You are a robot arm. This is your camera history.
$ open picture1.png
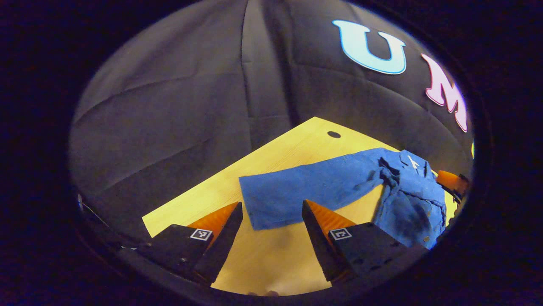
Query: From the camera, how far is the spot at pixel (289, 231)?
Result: 19.1cm
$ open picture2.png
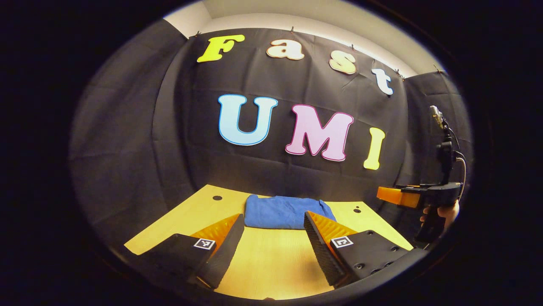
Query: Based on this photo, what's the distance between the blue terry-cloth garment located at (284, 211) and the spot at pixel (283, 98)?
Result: 64.6cm
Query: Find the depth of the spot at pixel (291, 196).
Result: 76.6cm
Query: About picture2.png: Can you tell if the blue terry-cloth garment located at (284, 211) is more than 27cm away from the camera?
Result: yes
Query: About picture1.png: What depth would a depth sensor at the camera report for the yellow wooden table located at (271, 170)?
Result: 30.6cm
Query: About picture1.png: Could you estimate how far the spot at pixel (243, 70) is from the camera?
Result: 51.9cm
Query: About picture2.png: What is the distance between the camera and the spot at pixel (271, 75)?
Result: 64.3cm
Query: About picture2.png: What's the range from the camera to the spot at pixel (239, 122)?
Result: 70.1cm
